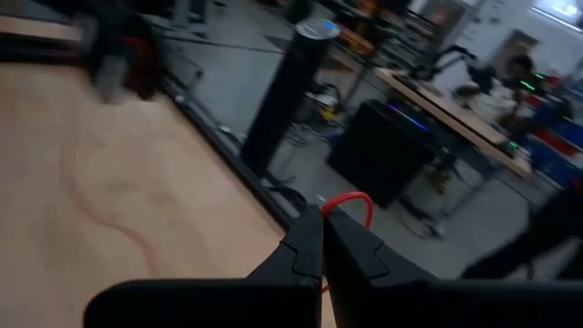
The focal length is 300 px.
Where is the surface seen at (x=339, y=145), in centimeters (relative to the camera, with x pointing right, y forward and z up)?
(34.1, 223.1, 15.0)

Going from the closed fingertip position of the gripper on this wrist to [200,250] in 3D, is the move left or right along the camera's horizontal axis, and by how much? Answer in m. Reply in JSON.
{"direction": "left", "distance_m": 0.140}

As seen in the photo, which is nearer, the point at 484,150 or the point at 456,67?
the point at 484,150

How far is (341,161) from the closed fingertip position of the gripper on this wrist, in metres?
2.18

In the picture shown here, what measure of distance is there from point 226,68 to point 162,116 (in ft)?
8.44

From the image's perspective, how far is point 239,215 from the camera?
490mm

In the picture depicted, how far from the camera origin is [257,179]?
21.69 inches

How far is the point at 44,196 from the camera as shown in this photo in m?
0.37

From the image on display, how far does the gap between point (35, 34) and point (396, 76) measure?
7.122 ft

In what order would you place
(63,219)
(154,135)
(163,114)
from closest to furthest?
(63,219) → (154,135) → (163,114)

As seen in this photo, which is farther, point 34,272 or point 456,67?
point 456,67

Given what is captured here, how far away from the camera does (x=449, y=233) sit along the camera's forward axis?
92.29 inches

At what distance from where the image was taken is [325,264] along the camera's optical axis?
89mm

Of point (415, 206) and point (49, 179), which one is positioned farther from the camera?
point (415, 206)

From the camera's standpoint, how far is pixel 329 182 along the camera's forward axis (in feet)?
7.08

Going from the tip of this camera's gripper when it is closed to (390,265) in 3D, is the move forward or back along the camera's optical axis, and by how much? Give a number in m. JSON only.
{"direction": "back", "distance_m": 0.047}

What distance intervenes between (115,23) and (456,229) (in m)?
2.75

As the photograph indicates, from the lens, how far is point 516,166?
6.032ft

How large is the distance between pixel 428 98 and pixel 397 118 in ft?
1.04

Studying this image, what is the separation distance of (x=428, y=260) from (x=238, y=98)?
1959 millimetres

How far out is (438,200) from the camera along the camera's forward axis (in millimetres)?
2710

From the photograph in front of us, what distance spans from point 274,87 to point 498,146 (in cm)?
176.4

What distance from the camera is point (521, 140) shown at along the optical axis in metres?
2.15

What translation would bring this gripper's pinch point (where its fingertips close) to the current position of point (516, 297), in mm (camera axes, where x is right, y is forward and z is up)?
(16, -74, 3)

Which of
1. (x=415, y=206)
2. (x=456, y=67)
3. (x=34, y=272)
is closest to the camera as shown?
(x=34, y=272)

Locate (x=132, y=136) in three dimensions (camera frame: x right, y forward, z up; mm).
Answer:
(-285, 519, 51)

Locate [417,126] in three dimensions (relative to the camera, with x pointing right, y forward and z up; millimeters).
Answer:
(919, 2195, 291)
